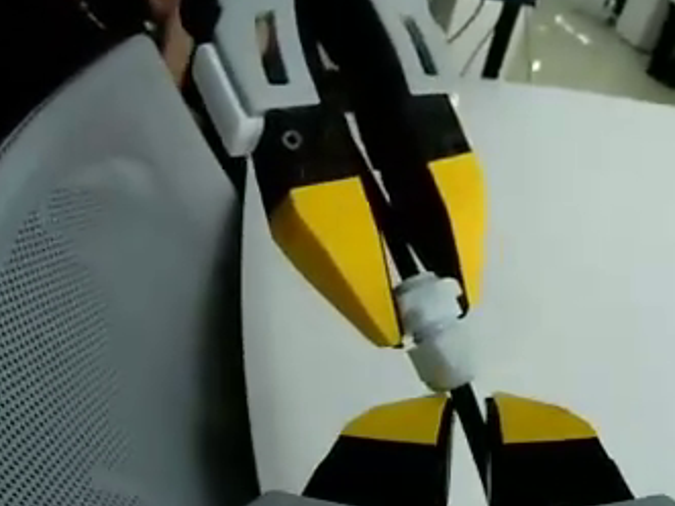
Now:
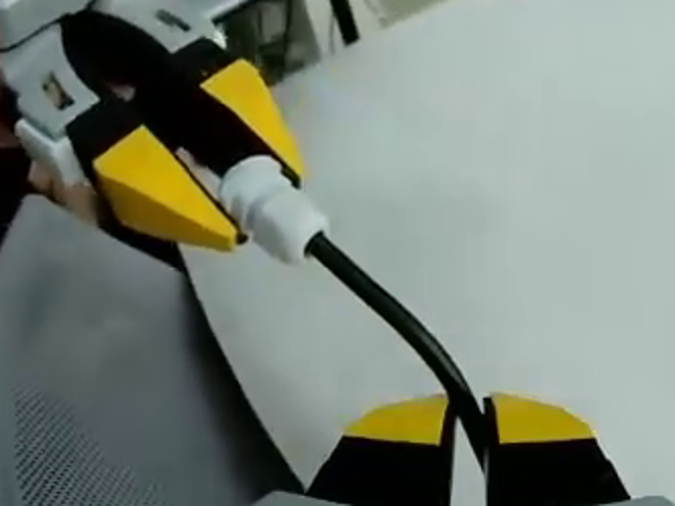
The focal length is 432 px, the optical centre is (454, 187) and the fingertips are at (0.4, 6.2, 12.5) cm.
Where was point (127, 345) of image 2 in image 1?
[157, 245]
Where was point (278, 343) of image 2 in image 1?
[290, 352]
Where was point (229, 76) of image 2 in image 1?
[457, 167]
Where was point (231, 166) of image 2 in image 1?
[422, 274]
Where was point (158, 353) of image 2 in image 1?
[180, 262]
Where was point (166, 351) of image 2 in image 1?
[189, 269]
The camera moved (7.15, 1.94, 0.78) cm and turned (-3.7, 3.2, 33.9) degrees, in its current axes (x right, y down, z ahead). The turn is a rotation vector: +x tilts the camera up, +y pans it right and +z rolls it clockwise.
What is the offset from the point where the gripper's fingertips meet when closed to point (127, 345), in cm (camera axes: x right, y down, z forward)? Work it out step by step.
Same point in image 1: (157, 245)
Lens distortion: too large to triangulate
Depth ≈ 22.7 cm
Right of the camera ≈ -23.4 cm
Down from the camera ≈ 11.3 cm
From the fingertips = (right, down, depth) - fingertips = (-23.4, 11.3, 22.7) - (0.4, 6.2, 12.5) = (-23.8, 5.1, 10.2) cm
Between the fingers? no
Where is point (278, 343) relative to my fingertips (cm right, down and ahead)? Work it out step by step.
Same point in image 1: (290, 352)
Lens distortion: too large to triangulate
Depth ≈ 27.2 cm
Right of the camera ≈ -12.4 cm
Down from the camera ≈ 11.0 cm
From the fingertips = (right, down, depth) - fingertips = (-12.4, 11.0, 27.2) - (0.4, 6.2, 12.5) = (-12.8, 4.8, 14.7) cm
Between the fingers? no
